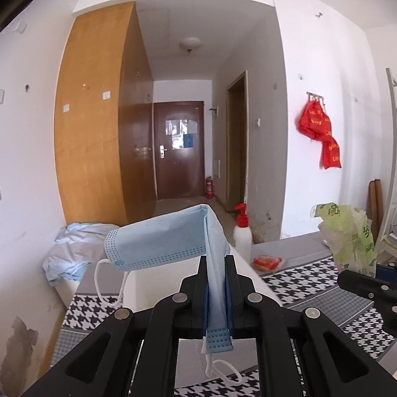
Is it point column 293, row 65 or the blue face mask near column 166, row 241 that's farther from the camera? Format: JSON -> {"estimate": "point column 293, row 65"}
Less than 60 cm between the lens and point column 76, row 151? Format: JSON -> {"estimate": false}
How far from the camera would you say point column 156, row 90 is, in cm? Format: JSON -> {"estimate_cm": 334.5}
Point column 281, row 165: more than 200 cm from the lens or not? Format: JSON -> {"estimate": false}
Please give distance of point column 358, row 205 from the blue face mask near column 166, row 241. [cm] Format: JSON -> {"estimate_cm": 237.7}
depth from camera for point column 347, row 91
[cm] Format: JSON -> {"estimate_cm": 122.3}
